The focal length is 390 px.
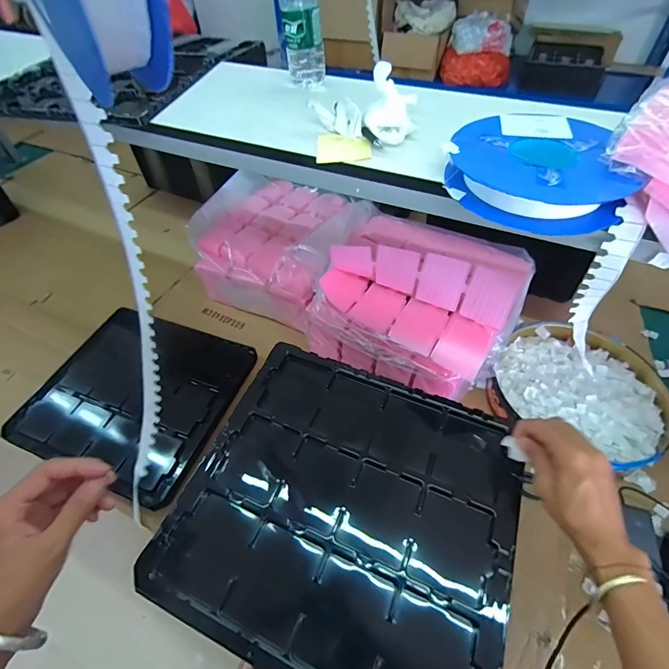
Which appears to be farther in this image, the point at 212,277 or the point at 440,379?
the point at 212,277

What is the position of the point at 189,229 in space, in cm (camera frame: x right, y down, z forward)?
(-33.4, -24.6, 87.1)

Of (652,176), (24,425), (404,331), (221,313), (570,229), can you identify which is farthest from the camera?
(221,313)

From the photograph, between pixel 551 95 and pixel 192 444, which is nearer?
pixel 192 444

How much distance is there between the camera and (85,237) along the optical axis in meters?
1.370

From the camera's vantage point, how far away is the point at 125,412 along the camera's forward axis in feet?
2.530

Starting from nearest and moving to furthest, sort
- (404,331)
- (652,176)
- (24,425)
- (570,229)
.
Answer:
1. (652,176)
2. (570,229)
3. (404,331)
4. (24,425)

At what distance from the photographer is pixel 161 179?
1271 millimetres

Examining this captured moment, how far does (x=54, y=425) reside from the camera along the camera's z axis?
75.2 cm

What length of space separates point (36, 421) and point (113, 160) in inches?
24.78

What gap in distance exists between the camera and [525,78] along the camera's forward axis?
1.758 metres

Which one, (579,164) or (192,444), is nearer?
(579,164)

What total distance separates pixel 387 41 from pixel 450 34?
0.293m

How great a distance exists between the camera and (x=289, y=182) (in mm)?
993

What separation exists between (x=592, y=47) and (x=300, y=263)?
205.9cm

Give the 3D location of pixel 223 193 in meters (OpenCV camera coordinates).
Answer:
(-0.277, -0.357, 0.936)

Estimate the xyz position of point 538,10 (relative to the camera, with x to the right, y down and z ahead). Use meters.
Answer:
(1.046, -1.669, 1.844)

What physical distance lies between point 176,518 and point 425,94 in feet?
2.170

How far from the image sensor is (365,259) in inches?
27.03

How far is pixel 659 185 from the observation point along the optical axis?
14.67 inches

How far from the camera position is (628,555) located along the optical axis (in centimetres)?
36.5

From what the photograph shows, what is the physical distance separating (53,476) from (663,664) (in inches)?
19.46

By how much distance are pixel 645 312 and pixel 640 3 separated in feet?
5.849
